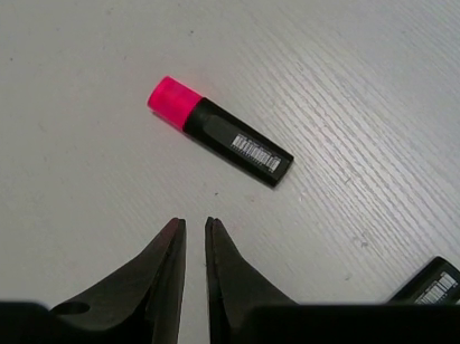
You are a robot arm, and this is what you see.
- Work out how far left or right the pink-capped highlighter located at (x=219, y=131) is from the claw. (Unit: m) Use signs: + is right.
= 0.009
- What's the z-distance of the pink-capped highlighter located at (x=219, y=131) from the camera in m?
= 0.286
